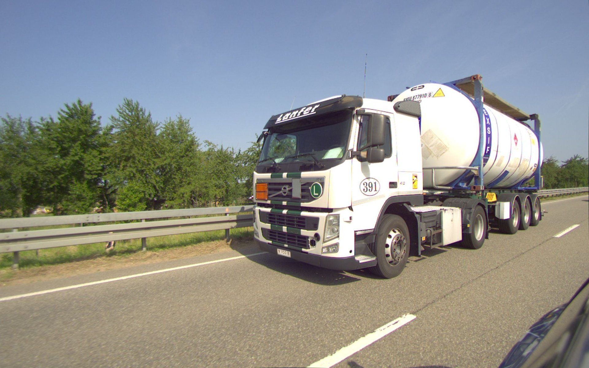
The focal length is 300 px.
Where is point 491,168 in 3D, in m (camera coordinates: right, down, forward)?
(5.35, -0.31, 8.12)

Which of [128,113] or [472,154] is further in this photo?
[128,113]

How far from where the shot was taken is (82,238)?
549cm

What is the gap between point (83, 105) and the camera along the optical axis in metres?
31.6

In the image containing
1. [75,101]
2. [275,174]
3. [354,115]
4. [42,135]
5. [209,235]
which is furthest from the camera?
[75,101]

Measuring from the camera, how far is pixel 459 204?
23.4ft

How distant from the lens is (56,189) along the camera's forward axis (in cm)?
3692

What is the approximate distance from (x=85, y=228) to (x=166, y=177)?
31.7 m

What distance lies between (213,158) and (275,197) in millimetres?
36711

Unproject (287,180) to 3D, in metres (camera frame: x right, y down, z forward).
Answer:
(-0.06, -0.01, 5.57)

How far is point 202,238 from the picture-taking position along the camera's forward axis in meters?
17.6

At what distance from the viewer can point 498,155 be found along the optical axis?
894cm

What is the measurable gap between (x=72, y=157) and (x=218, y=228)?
28696 millimetres

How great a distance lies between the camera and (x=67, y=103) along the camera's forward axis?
97.7ft

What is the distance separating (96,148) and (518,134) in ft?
116

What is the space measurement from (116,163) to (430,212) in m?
34.5

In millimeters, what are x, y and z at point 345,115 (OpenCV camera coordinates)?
(900, -1018, 4965)

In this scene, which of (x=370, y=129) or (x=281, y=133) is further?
(x=281, y=133)

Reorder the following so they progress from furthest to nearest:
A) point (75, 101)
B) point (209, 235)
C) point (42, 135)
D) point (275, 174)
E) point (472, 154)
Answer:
point (75, 101)
point (42, 135)
point (209, 235)
point (472, 154)
point (275, 174)

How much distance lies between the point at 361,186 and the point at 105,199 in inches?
1617

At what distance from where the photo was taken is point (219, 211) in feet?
24.7

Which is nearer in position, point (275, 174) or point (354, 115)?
point (354, 115)

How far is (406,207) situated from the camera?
5.51m
